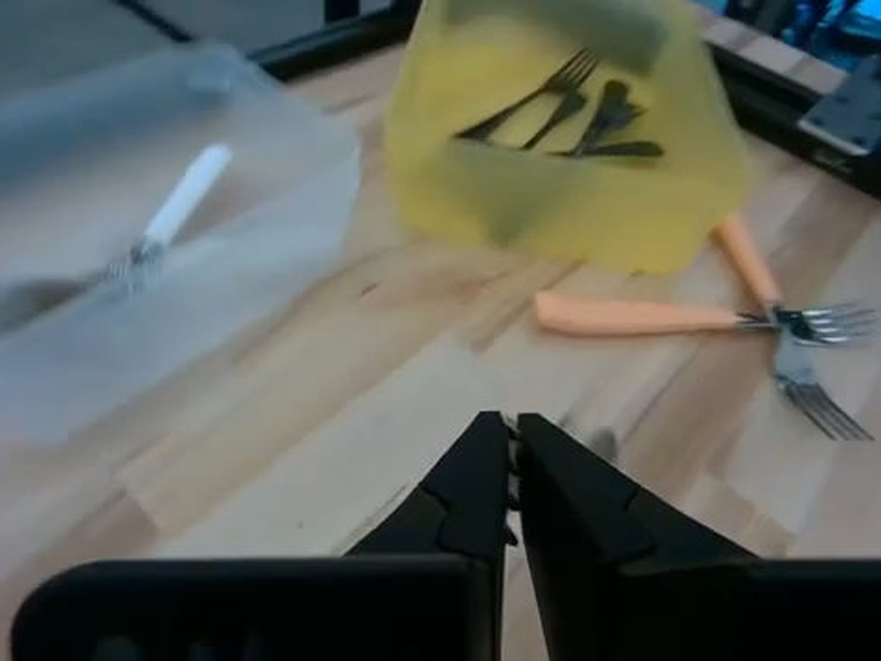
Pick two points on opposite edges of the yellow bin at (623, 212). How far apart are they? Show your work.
Real span ≈ 18.6 cm
Opposite edges: (386, 136), (740, 136)
Span in the image = 740 - 386 = 354 px
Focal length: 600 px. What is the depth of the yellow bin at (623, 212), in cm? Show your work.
Depth = focal length × real span / span in the image = 600 × 18.6 / 354 = 31.5 cm
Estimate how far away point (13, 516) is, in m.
0.21
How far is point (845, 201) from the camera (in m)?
0.41
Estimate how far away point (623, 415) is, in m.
0.27
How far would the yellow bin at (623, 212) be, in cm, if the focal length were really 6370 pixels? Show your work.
Depth = focal length × real span / span in the image = 6370 × 18.6 / 354 = 334.7 cm
